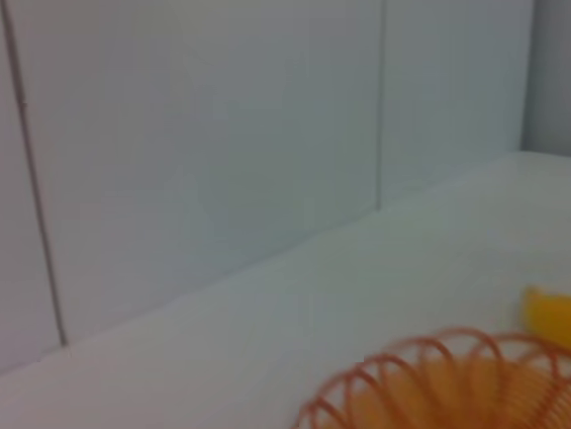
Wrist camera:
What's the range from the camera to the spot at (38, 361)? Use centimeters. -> Roughly 44.3 cm.
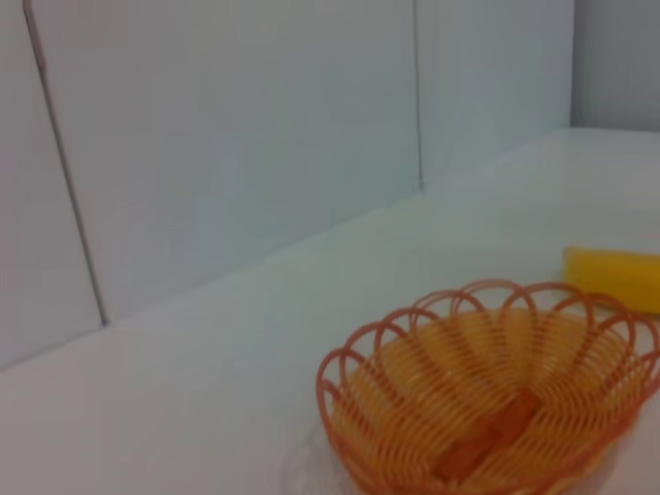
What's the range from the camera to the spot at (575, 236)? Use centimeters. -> Roughly 54.6 cm.
